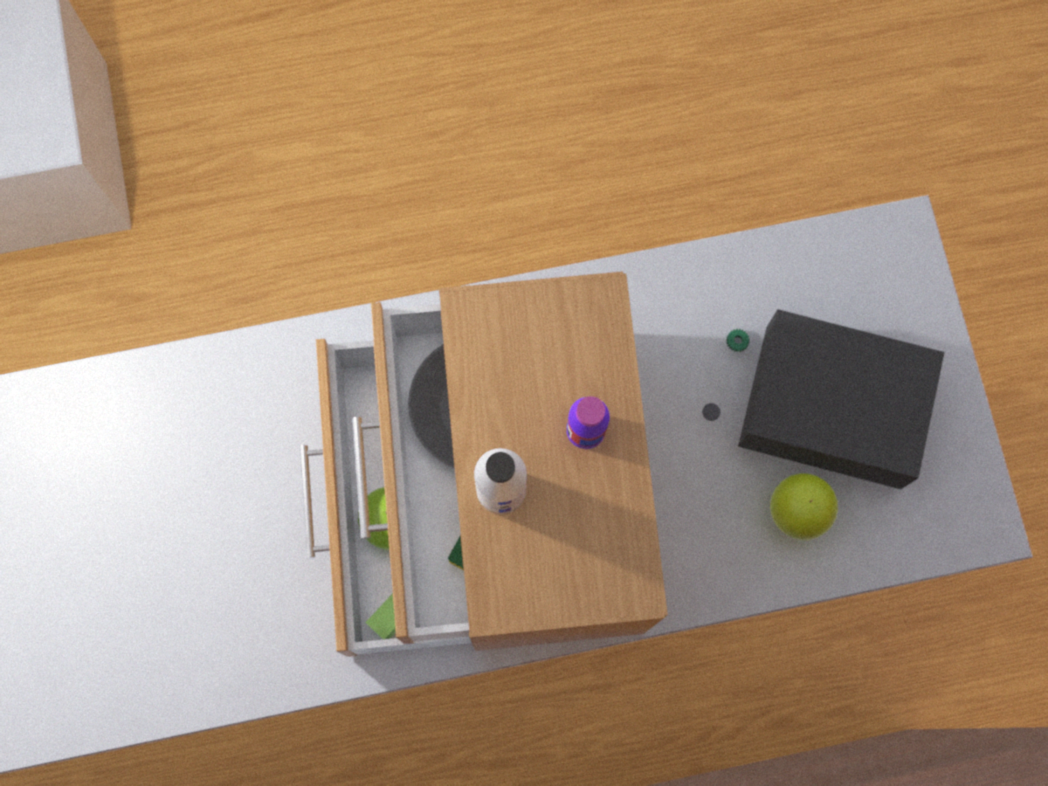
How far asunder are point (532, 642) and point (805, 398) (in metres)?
0.454

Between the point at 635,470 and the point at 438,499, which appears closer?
the point at 635,470

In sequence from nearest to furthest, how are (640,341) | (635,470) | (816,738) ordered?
(635,470) < (640,341) < (816,738)

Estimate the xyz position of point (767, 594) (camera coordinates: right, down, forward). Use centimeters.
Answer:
(30.8, 25.5, 181.4)

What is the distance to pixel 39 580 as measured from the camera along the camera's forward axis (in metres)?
1.810

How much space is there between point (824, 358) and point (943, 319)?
212mm

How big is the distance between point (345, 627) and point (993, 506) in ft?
2.751

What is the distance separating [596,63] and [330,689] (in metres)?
1.574

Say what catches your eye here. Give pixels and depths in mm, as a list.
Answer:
- bottle (500, 481): 1440 mm

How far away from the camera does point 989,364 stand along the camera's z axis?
276.1cm

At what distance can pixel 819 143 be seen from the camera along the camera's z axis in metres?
2.865

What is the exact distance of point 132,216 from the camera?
2.818 m

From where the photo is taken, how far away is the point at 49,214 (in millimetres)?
2662

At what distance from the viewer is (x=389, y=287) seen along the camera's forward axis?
278.8 centimetres

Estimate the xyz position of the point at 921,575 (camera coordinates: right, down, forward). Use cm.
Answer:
(50.5, 23.1, 182.1)

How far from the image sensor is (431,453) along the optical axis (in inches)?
66.61

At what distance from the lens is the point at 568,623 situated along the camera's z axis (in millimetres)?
1549

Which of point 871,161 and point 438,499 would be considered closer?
point 438,499
